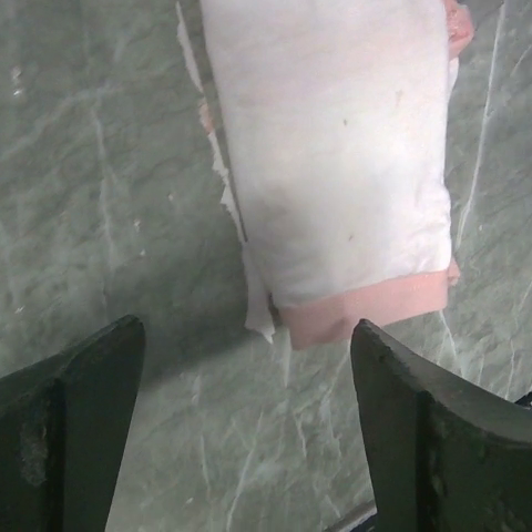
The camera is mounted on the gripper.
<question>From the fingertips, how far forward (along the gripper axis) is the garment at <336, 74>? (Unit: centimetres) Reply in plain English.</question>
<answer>About 6.1 centimetres, forward only.</answer>
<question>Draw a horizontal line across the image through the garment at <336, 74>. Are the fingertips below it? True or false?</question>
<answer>True.</answer>
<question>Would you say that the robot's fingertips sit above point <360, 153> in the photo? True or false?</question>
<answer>False.</answer>
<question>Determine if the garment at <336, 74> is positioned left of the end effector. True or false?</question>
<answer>False.</answer>
